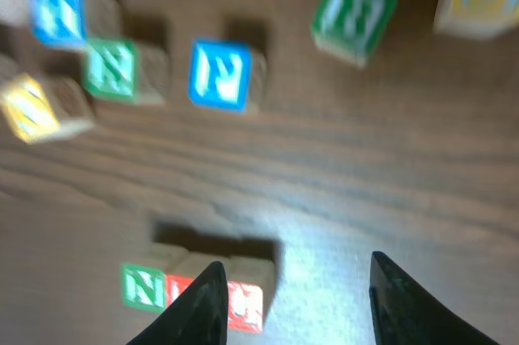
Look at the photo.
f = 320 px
Question: With pixel x increasing to the right, is the yellow-faced cube at pixel column 42, row 103's x-coordinate minus the image centre's x positive or negative?
Answer: negative

Question: Which side of the K-sided block at pixel column 227, row 78 needs a block so the yellow-faced cube at pixel column 42, row 103 can't slide sideways into it, right or left, from the camera's view?
Answer: left

